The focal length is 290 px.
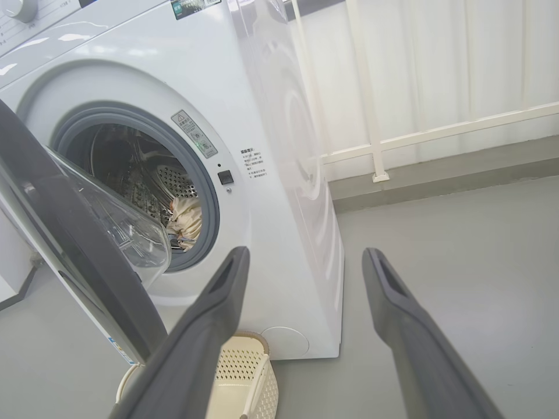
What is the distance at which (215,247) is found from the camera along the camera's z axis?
56.2 cm

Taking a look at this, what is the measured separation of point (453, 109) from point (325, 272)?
1.02m

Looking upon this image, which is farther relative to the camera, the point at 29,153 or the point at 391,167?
the point at 391,167

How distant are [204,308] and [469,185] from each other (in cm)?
132.8

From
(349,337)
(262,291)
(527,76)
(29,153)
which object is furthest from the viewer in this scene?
(527,76)

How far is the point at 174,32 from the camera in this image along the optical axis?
398 millimetres

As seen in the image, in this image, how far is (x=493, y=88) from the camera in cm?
111.5

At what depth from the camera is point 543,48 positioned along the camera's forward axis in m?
1.01

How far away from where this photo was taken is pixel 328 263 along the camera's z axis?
2.181 feet

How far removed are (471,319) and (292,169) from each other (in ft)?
1.75

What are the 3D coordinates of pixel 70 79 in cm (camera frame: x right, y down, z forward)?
(-32.7, -20.4, 47.2)

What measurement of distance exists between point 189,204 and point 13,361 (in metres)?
1.06

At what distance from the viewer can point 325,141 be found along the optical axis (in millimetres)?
1346

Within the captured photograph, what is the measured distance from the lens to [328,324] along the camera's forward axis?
0.56 m

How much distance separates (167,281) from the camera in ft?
2.05

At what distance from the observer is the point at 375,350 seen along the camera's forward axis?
61.1 centimetres

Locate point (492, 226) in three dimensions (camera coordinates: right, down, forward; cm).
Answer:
(69.2, 5.4, 88.0)

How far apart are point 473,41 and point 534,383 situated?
3.830 feet

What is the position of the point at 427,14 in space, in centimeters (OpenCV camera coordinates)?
(54.9, -72.7, 106.9)

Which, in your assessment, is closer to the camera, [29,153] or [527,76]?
[29,153]

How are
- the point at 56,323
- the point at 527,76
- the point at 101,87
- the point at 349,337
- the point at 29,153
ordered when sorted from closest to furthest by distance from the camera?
the point at 29,153, the point at 101,87, the point at 349,337, the point at 527,76, the point at 56,323

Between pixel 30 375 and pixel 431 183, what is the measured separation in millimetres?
1639

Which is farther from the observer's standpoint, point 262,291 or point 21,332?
point 21,332
